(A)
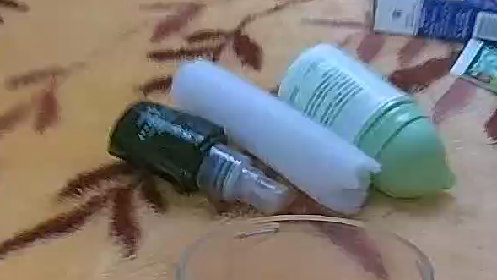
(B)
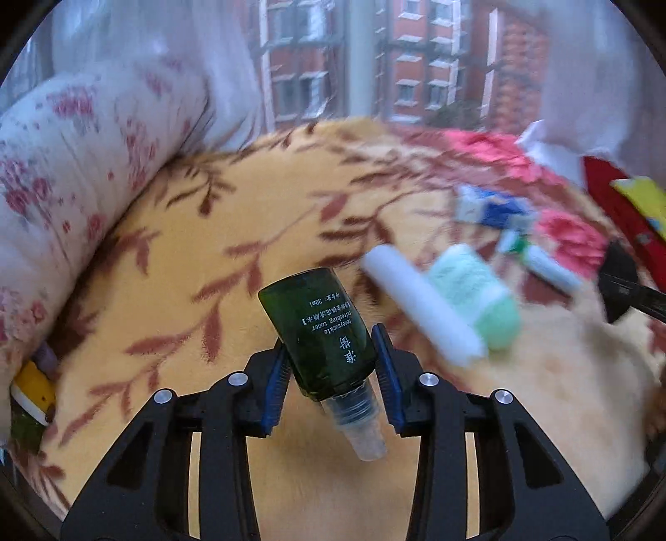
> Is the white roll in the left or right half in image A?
right
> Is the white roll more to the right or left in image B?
right
